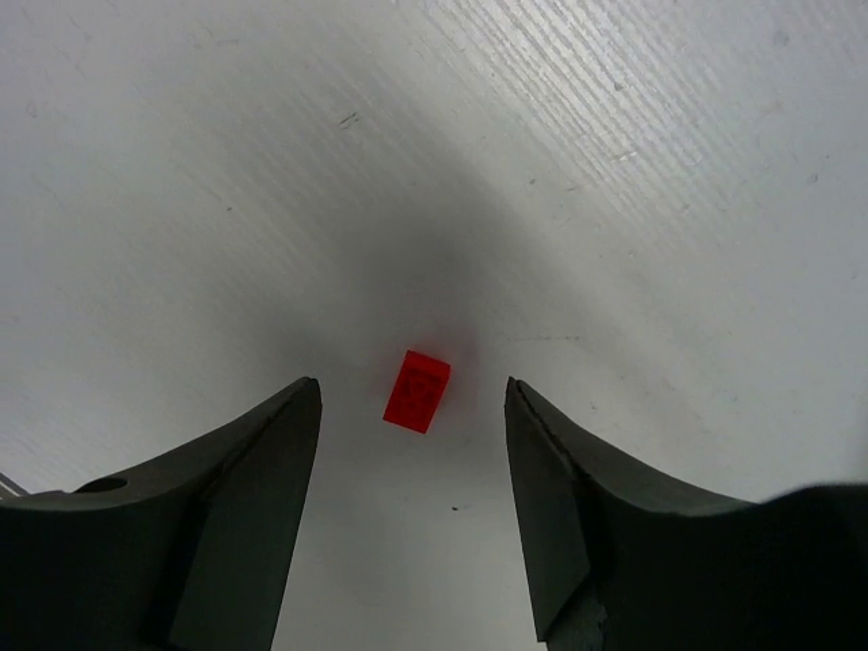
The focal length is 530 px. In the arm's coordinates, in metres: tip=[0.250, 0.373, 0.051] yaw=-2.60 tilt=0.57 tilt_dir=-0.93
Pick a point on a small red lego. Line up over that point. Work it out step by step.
Small red lego: at (421, 385)
Spot straight below the gripper: (421, 355)
Offset right in the image ≈ 0.001 m
Offset up in the image ≈ -0.011 m
Image right, in the arm's axes = (cos(yaw), sin(yaw)) = (cos(-2.60), sin(-2.60)) = (-0.857, -0.516)
Image up, in the arm's axes = (-sin(yaw), cos(yaw)) = (0.516, -0.857)
Move = offset right × image right + offset up × image up = 0.001 × (-0.857, -0.516) + (-0.011) × (0.516, -0.857) = (-0.007, 0.009) m
Goal = tip + move = (0.250, 0.373) + (-0.007, 0.009) = (0.243, 0.382) m
Length of the move = √((-0.007)² + 0.009²) = 0.011 m
Lined up before moving (within 0.02 m)? 0.011 < 0.02, so yes
